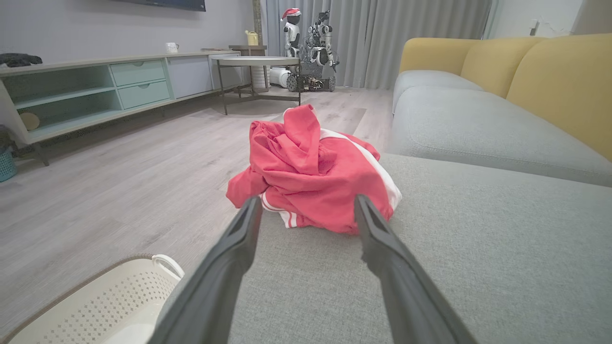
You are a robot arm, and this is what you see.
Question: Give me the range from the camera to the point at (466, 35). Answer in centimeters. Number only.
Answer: 292.2

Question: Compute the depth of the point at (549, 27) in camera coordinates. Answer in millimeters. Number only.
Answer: 1496

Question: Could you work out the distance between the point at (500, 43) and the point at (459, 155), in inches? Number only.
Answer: 64.0

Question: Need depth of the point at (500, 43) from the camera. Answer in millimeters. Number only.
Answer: 1572

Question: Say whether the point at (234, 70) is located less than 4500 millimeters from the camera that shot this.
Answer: yes

